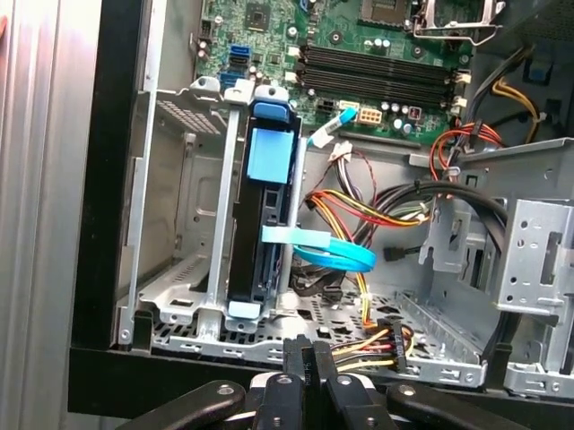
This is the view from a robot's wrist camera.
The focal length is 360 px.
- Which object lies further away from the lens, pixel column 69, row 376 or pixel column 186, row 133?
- pixel column 186, row 133
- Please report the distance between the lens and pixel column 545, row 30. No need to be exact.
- 11 inches
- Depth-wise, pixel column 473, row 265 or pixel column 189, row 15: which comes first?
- pixel column 189, row 15
